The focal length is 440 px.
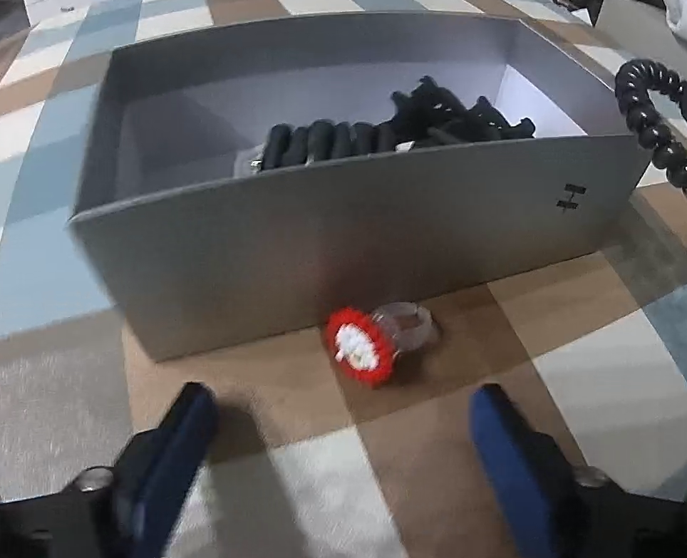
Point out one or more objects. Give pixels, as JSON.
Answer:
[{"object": "red ring", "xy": [364, 346]}]

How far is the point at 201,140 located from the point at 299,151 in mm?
72

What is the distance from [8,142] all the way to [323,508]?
26.4 centimetres

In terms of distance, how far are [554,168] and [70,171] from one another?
0.211 metres

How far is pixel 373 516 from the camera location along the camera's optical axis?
105mm

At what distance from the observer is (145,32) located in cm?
29.3

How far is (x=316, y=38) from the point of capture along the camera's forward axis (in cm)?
15.6

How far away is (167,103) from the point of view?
15.6cm

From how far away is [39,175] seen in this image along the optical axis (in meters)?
0.182

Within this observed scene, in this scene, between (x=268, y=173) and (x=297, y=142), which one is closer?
(x=268, y=173)

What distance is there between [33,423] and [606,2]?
59.7 cm

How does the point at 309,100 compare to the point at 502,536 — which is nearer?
the point at 502,536

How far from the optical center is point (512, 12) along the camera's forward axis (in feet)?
1.232

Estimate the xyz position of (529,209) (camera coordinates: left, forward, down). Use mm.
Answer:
(-57, 126, -22)

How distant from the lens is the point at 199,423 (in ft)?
0.333

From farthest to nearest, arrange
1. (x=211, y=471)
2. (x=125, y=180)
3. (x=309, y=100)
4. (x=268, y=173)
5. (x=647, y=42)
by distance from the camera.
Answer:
(x=647, y=42)
(x=309, y=100)
(x=125, y=180)
(x=211, y=471)
(x=268, y=173)

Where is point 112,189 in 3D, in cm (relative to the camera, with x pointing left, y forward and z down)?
(6.8, 11.5, -2.6)

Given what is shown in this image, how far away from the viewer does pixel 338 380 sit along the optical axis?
0.426 feet
